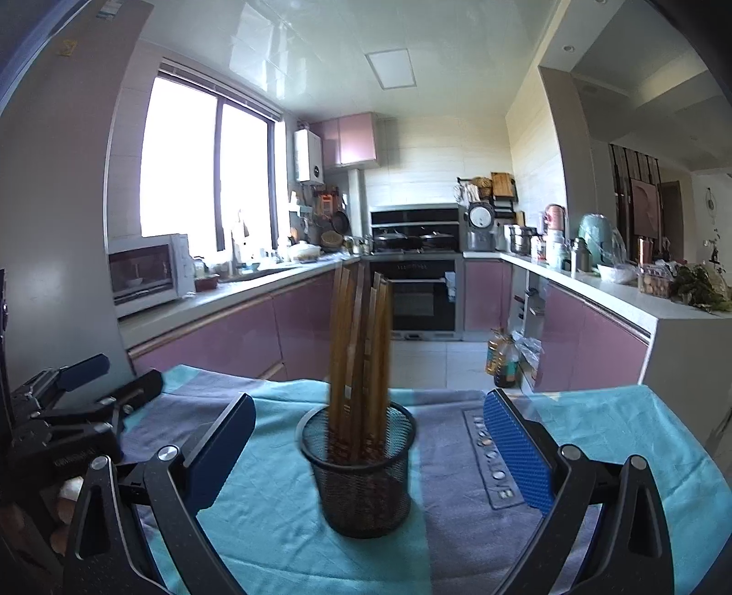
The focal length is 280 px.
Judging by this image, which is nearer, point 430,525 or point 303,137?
point 430,525

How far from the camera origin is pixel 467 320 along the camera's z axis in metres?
2.449

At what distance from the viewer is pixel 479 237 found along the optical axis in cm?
233.9

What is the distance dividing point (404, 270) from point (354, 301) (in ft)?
7.502

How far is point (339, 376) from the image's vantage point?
232 millimetres

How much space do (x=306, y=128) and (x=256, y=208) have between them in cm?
102.7

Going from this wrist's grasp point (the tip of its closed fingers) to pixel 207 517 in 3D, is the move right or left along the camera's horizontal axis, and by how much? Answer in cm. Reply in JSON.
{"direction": "left", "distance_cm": 16.0}

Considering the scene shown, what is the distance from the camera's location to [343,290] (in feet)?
0.810

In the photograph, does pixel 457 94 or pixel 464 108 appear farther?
pixel 464 108

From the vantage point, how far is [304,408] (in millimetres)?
376

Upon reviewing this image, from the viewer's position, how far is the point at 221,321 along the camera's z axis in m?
0.888

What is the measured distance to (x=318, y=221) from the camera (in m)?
2.788

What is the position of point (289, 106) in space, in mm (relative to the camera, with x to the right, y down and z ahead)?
(-730, -1988, 2040)

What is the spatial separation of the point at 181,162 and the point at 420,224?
214.5 centimetres

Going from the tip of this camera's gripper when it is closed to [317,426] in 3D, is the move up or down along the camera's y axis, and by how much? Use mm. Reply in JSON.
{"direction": "down", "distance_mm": 53}

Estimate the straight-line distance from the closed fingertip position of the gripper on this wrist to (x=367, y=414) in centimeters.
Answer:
10.6

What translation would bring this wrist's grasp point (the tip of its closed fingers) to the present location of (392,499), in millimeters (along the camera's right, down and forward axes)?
(18, 102, 51)

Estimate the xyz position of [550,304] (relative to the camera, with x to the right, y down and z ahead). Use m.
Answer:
(0.885, -0.062, 1.147)

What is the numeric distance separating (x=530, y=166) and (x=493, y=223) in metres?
0.714

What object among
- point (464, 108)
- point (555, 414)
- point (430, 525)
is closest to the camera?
point (430, 525)

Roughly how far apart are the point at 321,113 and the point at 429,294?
213.5 cm

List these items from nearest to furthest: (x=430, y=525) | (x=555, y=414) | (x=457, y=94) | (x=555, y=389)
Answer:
(x=430, y=525)
(x=555, y=414)
(x=555, y=389)
(x=457, y=94)

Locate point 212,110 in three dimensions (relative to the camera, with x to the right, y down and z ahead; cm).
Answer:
(-110.6, -148.3, 138.7)

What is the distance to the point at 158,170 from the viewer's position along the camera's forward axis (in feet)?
3.570

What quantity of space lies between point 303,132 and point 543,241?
2.305 m

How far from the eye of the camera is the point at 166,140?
108.6 centimetres

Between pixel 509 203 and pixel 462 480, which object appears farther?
pixel 509 203
